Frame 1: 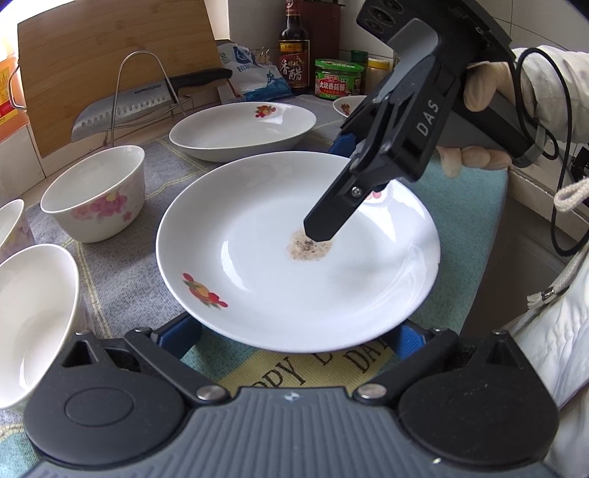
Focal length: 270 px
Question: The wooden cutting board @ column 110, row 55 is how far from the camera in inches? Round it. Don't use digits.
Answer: ten inches

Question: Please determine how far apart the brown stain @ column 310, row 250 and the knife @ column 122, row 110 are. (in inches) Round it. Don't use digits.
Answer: fourteen inches

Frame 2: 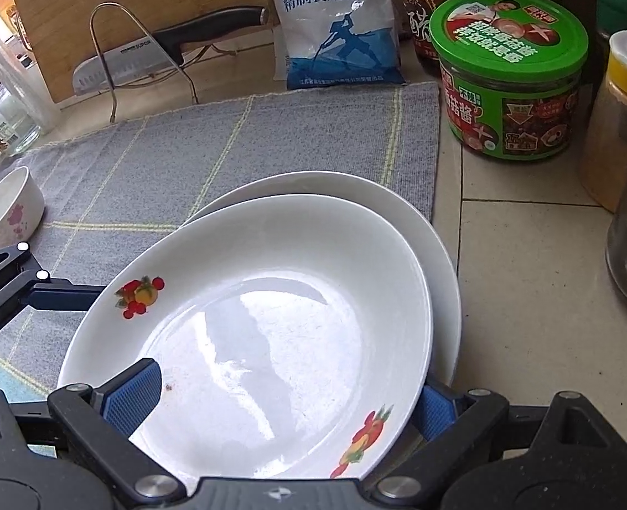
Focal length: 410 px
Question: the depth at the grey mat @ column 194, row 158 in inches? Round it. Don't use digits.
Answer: fourteen inches

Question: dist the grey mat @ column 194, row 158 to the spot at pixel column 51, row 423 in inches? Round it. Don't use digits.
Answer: twelve inches

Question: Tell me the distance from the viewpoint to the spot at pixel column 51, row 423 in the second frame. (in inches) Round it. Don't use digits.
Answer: three inches

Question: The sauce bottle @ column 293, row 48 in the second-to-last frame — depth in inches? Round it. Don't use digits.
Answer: seventeen inches

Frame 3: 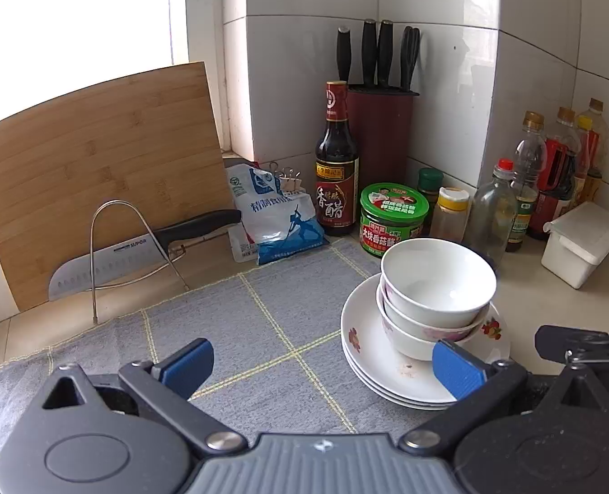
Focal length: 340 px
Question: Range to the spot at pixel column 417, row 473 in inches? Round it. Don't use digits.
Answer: two inches

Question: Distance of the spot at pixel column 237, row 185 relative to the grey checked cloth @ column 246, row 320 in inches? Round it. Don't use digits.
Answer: eight inches

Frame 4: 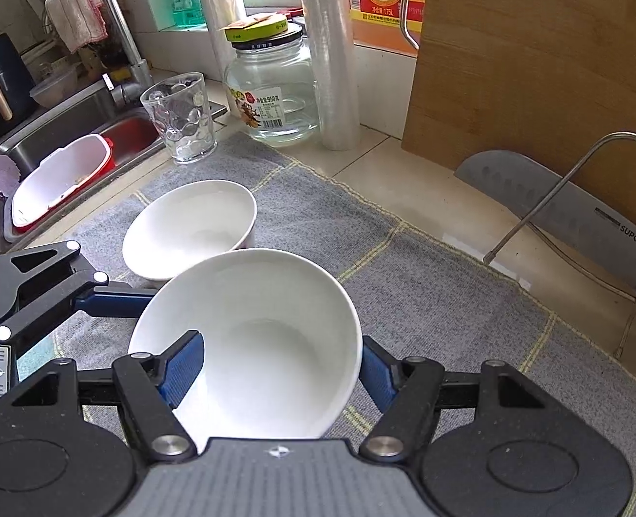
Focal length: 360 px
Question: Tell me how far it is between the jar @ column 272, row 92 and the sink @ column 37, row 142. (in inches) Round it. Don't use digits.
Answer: thirty-one inches

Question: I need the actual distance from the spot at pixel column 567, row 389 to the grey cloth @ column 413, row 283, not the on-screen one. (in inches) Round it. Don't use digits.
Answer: six inches

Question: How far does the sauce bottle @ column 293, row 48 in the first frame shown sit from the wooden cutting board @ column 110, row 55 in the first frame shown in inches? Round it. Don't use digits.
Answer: fourteen inches

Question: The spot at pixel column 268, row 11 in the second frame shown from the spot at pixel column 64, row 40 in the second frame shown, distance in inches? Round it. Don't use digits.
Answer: eleven inches

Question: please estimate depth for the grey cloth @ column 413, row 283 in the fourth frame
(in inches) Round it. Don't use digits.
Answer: eleven inches

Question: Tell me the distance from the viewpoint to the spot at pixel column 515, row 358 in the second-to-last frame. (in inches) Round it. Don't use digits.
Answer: twelve inches

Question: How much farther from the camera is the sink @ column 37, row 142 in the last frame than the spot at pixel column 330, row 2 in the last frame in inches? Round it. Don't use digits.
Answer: seventeen inches

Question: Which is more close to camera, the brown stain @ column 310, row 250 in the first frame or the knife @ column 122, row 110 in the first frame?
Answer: the brown stain

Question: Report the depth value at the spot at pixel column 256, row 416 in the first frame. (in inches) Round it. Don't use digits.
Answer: two inches

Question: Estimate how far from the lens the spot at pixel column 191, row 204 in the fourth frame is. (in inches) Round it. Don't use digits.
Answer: twelve inches

